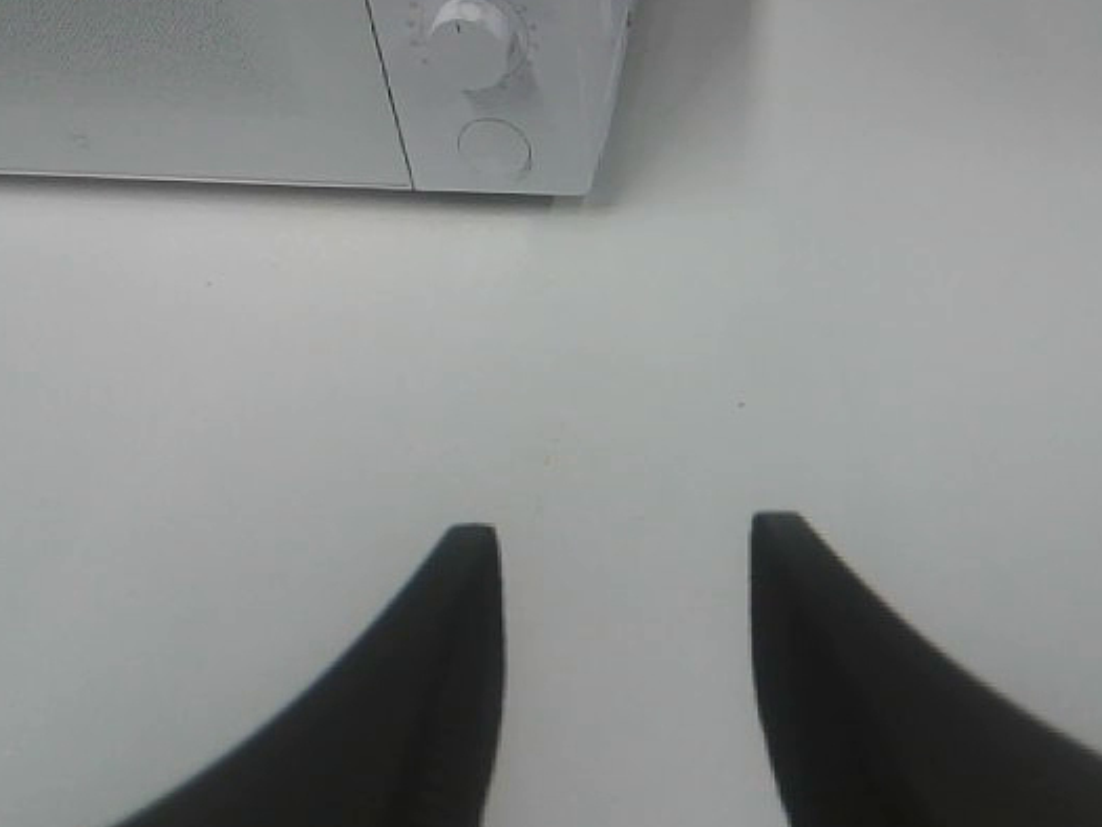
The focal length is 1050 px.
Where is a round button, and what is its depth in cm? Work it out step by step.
Pixel: (496, 150)
Opposite edges: (470, 123), (522, 175)
Span in the image = sqrt((522 - 470)^2 + (175 - 123)^2) = 74 px
Actual span: about 3.6 cm
Depth = focal length * actual span / span in the image = 1050 * 3.6 / 74 = 51.1 cm
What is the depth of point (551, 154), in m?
0.508
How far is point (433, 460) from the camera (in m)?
0.437
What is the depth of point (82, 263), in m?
0.534
